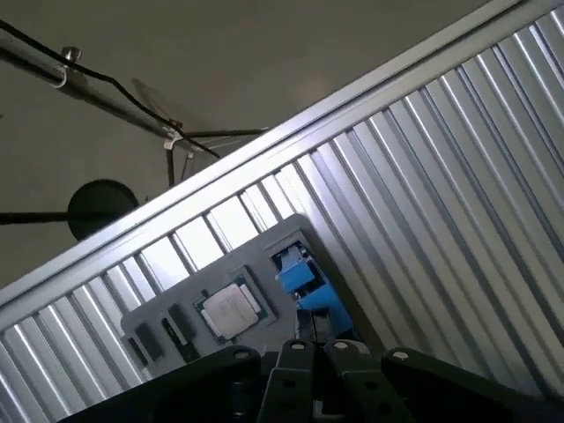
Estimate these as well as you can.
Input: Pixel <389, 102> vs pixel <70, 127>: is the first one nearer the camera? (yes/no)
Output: yes
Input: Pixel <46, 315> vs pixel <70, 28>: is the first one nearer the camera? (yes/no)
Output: yes
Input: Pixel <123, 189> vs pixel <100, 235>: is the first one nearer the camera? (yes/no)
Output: no
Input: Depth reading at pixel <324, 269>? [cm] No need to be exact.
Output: ~33cm
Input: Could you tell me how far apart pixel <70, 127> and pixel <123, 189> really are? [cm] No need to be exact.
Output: ~29cm
